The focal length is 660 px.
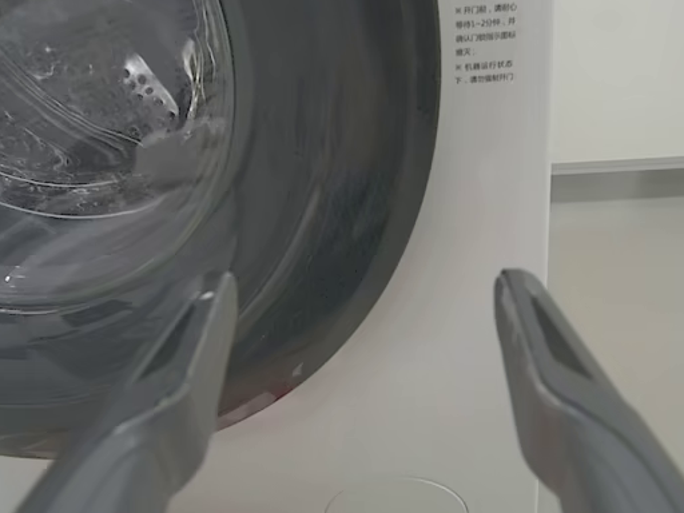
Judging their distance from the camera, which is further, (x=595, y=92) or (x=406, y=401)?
(x=595, y=92)

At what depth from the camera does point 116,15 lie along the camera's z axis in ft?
1.18

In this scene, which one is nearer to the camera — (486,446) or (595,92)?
(486,446)

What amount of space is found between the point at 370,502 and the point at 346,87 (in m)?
0.32

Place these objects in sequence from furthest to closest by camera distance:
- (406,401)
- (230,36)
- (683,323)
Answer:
(683,323), (406,401), (230,36)

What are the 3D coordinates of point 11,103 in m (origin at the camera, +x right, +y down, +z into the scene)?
(-0.190, -0.089, 0.396)

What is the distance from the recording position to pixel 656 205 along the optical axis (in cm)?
105.0

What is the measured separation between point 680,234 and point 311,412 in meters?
0.75

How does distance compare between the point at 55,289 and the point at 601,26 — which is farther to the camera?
the point at 601,26

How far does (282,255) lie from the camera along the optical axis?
0.37 meters

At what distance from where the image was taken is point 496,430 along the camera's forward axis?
459 mm

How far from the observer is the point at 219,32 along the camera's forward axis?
33.6 centimetres

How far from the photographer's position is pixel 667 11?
85.3 centimetres

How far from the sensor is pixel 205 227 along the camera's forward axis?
1.253ft

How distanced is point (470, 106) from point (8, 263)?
0.29 meters

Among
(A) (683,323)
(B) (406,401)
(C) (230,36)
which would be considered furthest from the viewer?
(A) (683,323)

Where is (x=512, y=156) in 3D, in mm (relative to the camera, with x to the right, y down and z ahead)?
(94, -55, 355)

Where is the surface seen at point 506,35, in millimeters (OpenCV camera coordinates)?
(82, -109, 323)

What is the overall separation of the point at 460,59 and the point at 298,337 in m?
0.18

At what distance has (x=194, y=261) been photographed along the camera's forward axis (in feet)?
1.27

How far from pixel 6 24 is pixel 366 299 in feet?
0.81

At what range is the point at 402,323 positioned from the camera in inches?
16.19

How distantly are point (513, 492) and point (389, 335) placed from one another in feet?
0.60
